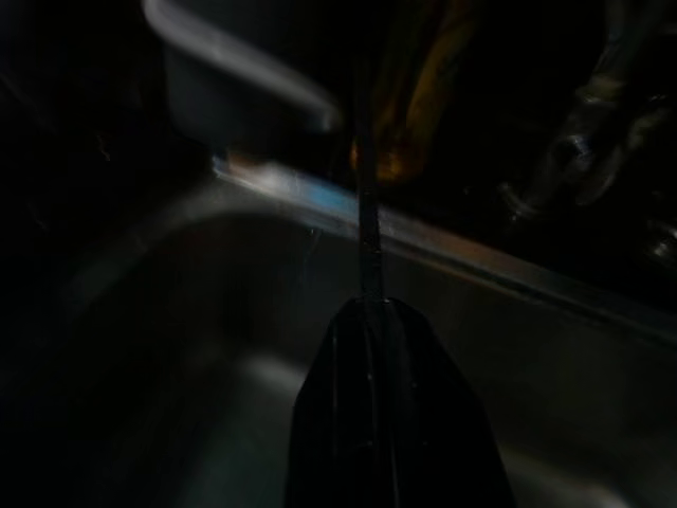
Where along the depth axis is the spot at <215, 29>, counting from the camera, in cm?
Roughly 25.8 cm.
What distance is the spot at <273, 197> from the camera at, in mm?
That's 317 mm.
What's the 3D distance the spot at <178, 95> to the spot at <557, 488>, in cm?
46.6 cm or so.
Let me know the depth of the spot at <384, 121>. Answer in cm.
Estimated at 30.6 cm.
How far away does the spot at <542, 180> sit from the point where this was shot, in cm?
32.1 cm, roughly.
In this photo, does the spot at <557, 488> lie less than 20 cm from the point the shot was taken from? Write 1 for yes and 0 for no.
0
